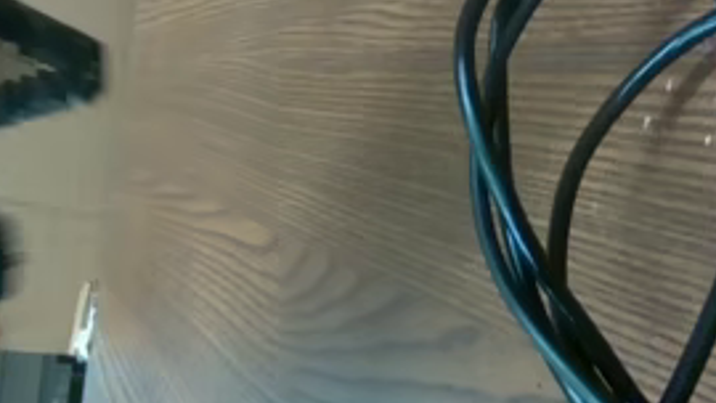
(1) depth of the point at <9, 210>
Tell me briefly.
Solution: It's about 33.0 in away.
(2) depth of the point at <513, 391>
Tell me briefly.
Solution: It's about 10.4 in away.
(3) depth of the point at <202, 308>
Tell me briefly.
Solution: It's about 21.5 in away.
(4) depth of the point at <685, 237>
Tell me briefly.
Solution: It's about 8.5 in away.
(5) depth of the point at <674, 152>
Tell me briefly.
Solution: It's about 8.7 in away.
